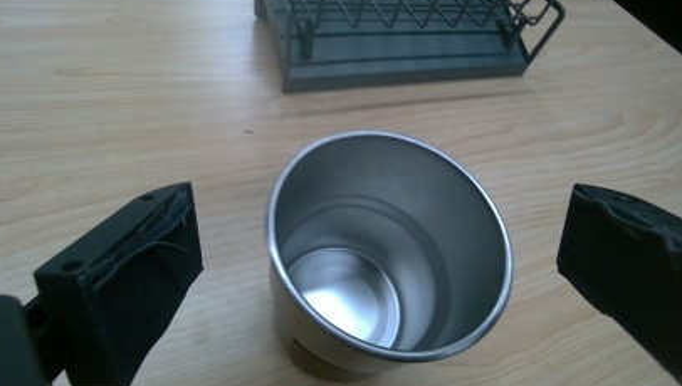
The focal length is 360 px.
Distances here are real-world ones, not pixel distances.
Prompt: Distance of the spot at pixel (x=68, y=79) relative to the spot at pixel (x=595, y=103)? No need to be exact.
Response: 43 cm

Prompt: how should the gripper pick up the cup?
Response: grip it gently by its outer sides

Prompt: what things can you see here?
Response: there's a metal cup and part of a dark wire rack on a wooden table, with black gripper fingers at the sides.

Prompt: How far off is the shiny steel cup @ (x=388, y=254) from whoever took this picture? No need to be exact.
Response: 18 cm

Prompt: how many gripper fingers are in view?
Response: there are two gripper fingers in view.

